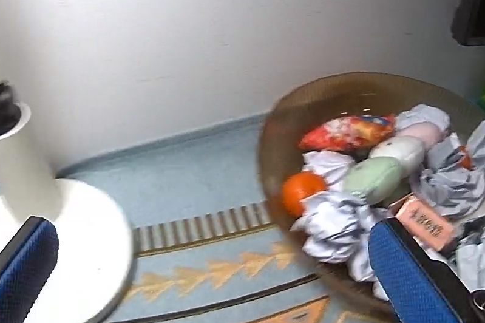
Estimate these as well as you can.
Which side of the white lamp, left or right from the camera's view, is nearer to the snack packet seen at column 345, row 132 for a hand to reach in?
right
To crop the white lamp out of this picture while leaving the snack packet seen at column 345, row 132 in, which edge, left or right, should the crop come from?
left
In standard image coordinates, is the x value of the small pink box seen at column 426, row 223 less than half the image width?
no
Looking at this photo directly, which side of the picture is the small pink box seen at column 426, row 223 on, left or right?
right
